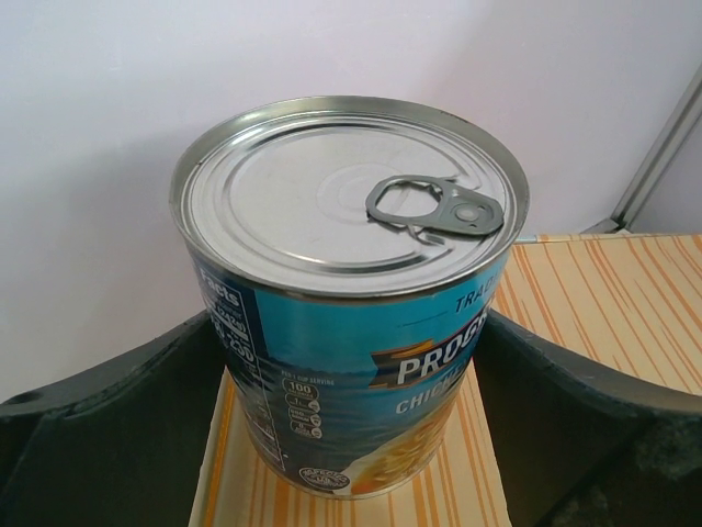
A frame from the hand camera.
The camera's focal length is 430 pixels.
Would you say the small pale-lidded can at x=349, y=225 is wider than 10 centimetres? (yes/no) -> no
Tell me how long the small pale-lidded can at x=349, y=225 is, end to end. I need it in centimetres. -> 11.8
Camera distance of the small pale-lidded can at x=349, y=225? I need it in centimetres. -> 9.1
